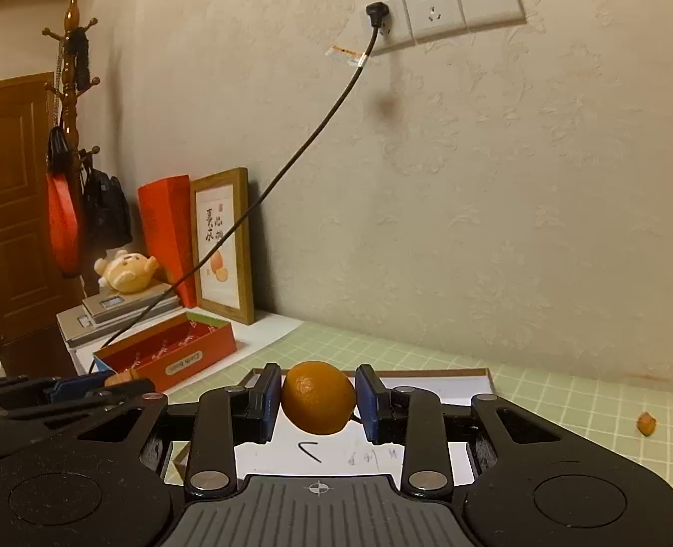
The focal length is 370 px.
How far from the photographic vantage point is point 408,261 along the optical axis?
0.602 m

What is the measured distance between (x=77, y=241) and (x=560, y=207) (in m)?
1.346

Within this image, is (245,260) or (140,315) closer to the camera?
(245,260)

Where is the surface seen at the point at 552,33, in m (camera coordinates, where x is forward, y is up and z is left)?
(0.343, 0.307, -0.280)

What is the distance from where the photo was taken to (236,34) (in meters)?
0.699

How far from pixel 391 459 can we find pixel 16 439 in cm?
35.4

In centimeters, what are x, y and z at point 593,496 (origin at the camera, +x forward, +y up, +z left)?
(4.5, -3.8, -4.6)

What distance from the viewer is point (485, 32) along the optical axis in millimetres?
402

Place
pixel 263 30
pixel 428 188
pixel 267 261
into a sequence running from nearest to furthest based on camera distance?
pixel 428 188
pixel 263 30
pixel 267 261

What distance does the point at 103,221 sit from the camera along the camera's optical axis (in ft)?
3.865

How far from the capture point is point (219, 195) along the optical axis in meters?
0.819

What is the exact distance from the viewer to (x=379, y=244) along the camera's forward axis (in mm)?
631

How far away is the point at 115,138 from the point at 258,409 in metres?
1.677

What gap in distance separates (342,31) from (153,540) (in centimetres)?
67.4

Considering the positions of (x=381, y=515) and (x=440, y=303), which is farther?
(x=440, y=303)

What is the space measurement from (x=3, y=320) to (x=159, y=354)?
2.312m

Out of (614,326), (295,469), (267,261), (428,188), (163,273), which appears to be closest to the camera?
(295,469)

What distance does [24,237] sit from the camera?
1989 mm

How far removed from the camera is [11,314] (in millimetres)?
1904

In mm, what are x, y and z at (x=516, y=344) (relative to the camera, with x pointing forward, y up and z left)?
(509, -105, -272)

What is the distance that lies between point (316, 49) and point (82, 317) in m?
0.954

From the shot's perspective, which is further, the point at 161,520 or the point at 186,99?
the point at 186,99

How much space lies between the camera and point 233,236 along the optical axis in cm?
80.1
